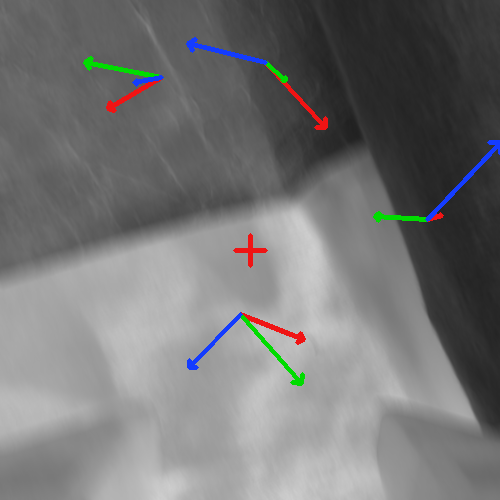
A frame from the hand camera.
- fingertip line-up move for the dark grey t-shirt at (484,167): Right 3.1 cm and up 5.8 cm
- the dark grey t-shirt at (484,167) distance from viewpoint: 6.1 cm
